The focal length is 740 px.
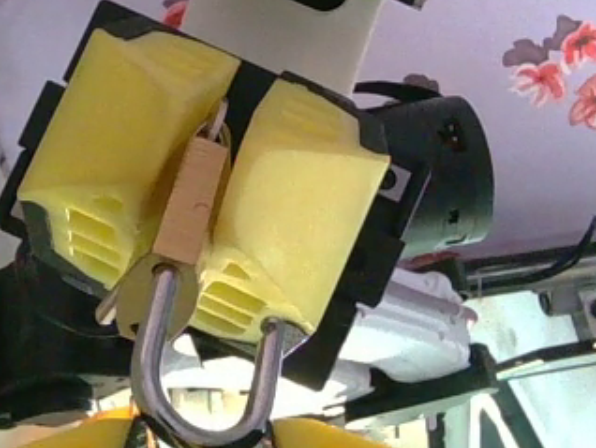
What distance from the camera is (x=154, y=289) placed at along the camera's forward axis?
0.098m

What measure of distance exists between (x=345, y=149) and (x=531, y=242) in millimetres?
763

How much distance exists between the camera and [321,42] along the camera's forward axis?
0.619 feet

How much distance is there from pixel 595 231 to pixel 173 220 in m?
0.681

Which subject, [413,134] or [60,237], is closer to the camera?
[60,237]

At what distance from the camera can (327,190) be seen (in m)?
0.121

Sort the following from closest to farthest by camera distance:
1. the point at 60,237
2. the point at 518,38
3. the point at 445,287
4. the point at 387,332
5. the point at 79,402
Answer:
the point at 60,237, the point at 79,402, the point at 387,332, the point at 445,287, the point at 518,38

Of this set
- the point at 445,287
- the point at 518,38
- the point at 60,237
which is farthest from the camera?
the point at 518,38

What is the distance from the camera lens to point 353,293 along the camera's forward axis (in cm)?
19.1

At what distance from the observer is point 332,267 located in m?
0.126

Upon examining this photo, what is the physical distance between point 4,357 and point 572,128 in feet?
2.007

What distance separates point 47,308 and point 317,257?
277mm

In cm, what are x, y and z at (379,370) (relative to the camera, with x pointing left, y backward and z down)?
(-5.0, -47.9, 9.1)

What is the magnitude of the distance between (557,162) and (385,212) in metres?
0.649

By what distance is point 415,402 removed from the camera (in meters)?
0.491

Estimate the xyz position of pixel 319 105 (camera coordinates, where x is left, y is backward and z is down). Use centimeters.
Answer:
(-0.4, -15.2, -2.4)

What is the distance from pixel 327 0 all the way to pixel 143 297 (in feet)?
0.352

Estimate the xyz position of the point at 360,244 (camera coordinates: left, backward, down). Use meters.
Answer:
(-0.015, -0.192, 0.005)

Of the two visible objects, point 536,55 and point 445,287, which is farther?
point 536,55

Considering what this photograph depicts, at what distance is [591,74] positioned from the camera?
74.5cm

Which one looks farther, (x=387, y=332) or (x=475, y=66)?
(x=475, y=66)

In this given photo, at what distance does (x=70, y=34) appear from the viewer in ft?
2.079

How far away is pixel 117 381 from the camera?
37.1 cm
